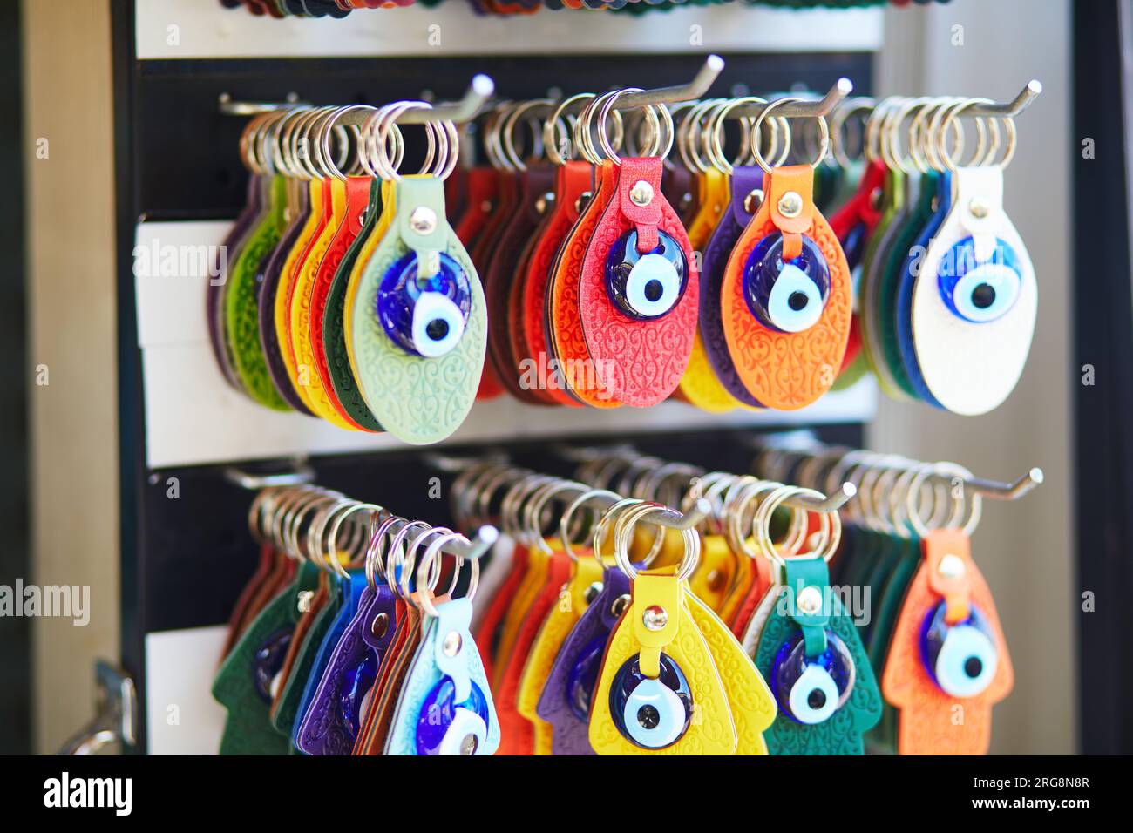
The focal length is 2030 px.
Between the hanging keychain at x=416, y=306 and the yellow leather keychain at x=660, y=667, the distance is 163 millimeters.
The distance of the spot at x=377, y=659 from the evil eye bead at x=425, y=306 is about 143 millimeters.
The estimated distance from the teal leather keychain at x=444, y=675 to the spot at x=600, y=436 is 239 millimeters.
Straight-line distance, the spot at x=773, y=191 to the spot at x=894, y=556: 179 millimeters.
